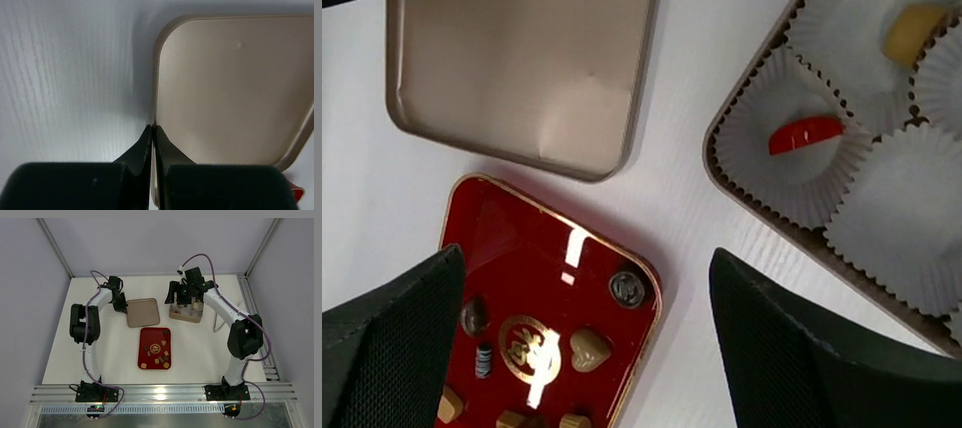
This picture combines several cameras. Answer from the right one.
### Along the gripper's pointing direction, how far is the fingertip plane from the gold box @ (x=711, y=150)? (in cm)
8.1

### How far must I translate sideways so my jaws align with the gold box @ (x=711, y=150)? (in cm) Use signs: + is right.
+5.5

